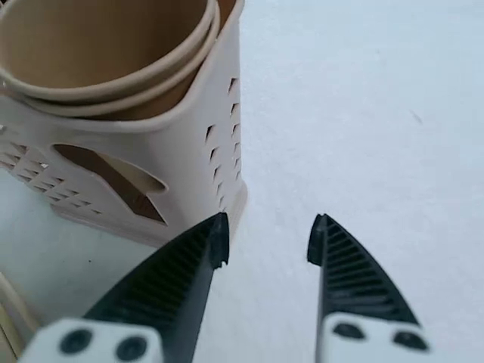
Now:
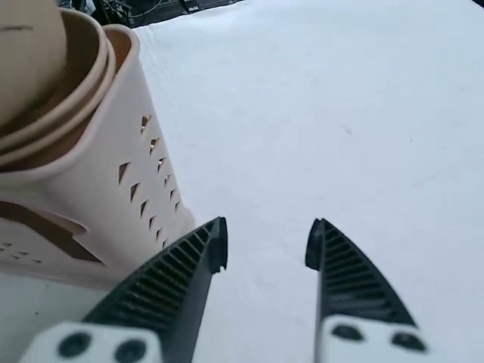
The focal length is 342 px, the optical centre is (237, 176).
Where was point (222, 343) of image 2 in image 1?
[267, 316]
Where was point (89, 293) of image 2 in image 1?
[140, 247]
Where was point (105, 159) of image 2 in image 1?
[199, 119]
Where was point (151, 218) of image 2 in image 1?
[219, 185]
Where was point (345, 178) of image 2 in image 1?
[409, 168]
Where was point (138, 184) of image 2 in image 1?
[216, 149]
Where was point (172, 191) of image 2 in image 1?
[236, 160]
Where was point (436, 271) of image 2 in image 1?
out of view
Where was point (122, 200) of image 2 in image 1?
[203, 163]
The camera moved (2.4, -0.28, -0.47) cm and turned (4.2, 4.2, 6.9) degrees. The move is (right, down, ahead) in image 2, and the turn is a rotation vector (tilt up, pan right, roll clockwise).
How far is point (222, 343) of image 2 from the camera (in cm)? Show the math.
Match in image 1: (267, 316)
Lens distortion: small
Corrected for the turn = (267, 316) rotated by (-4.2, -4.2, -6.9) degrees = (261, 342)
Disparity in x = 261 - 222 = 39 px
Pixels from centre = 261 - 237 = 24 px
Depth = (focal length * move right - pixels from centre * move ahead) / disparity = (342 * 2.4 - 24 * (-0.47)) / 39 = (820.8 - (-11.28)) / 39 = 832.08 / 39 = 21.3 cm
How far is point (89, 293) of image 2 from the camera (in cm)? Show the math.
Match in image 1: (140, 247)
Lens distortion: small
Corrected for the turn = (140, 247) rotated by (-4.2, -4.2, -6.9) degrees = (121, 289)
Disparity in x = 121 - 89 = 32 px
Pixels from centre = 121 - 237 = -116 px
Depth = (focal length * move right - pixels from centre * move ahead) / disparity = (342 * 2.4 - (-116) * (-0.47)) / 32 = (820.8 - 54.52) / 32 = 766.28 / 32 = 23.9 cm
